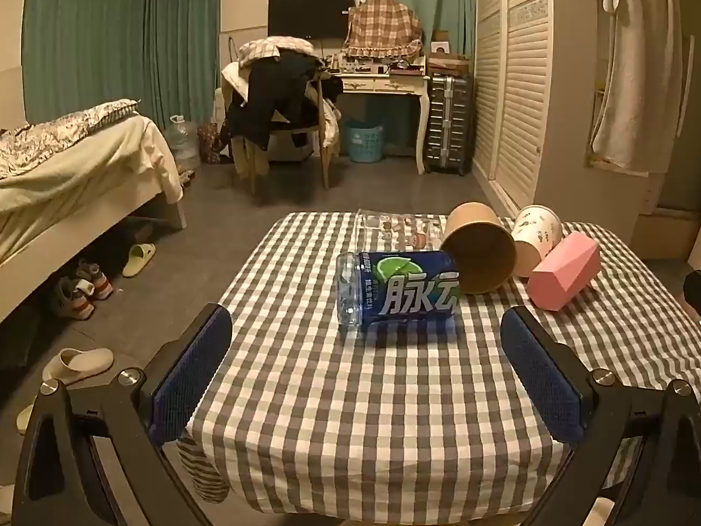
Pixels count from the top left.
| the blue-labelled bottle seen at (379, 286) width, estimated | 6 centimeters. |
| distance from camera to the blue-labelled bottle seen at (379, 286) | 28 centimeters. |
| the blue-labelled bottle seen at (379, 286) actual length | 11 centimeters. |
